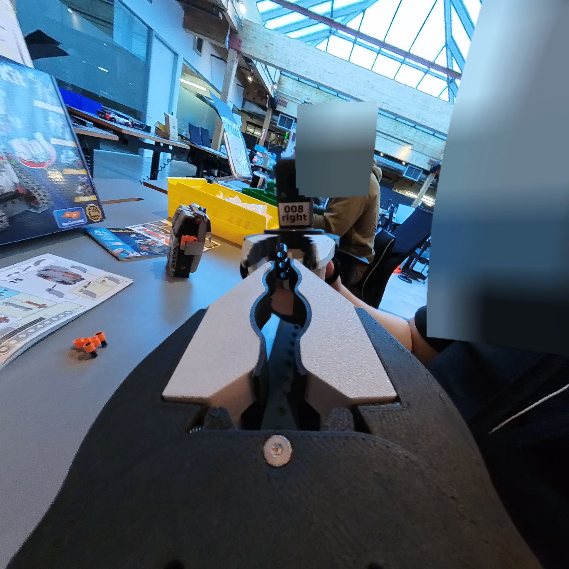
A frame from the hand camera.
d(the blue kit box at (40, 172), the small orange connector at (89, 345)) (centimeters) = 30.0
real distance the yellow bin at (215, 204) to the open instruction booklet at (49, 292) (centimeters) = 41.2
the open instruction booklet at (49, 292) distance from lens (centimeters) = 28.8
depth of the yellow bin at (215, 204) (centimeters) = 62.2
